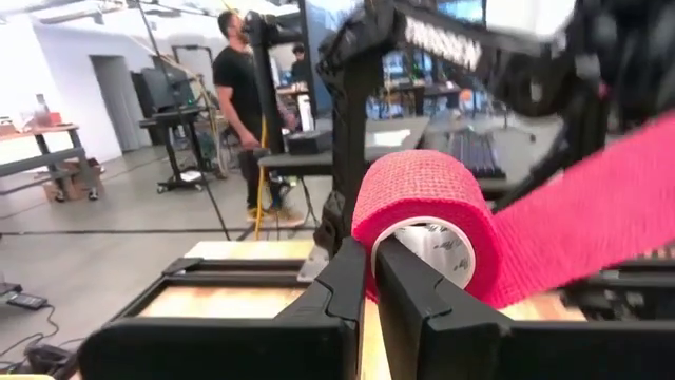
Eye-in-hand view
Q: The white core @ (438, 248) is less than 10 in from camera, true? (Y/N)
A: Y.
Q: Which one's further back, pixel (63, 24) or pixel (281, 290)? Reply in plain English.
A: It would be pixel (63, 24).
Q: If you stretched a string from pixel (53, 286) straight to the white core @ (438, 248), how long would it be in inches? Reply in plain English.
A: My estimate is 127.0 in.
